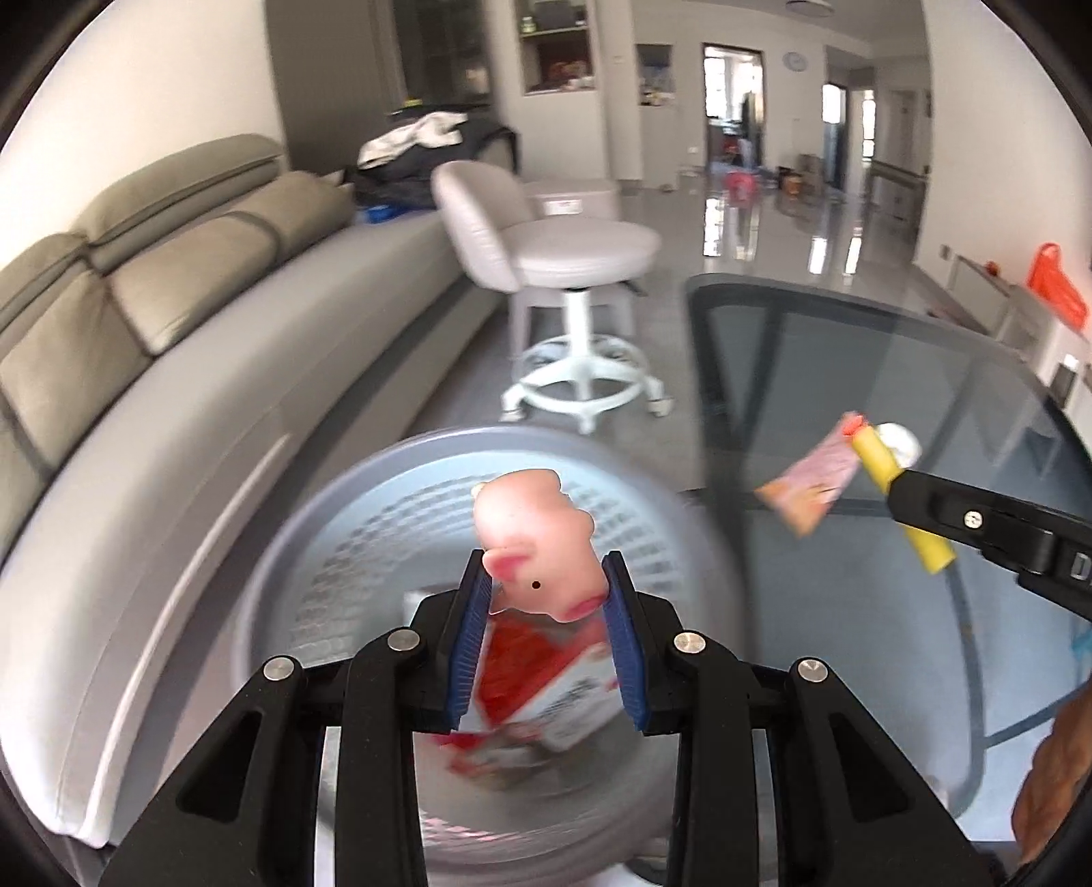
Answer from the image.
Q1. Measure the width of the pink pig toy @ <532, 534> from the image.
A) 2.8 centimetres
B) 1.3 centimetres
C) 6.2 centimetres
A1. A)

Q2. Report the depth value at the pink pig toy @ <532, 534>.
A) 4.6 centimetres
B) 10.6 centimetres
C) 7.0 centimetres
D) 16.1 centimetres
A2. B)

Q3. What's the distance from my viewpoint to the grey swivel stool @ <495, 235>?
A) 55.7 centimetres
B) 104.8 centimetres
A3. A)

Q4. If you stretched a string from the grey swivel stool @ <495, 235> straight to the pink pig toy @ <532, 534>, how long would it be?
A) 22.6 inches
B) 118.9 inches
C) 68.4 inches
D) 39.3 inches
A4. A)

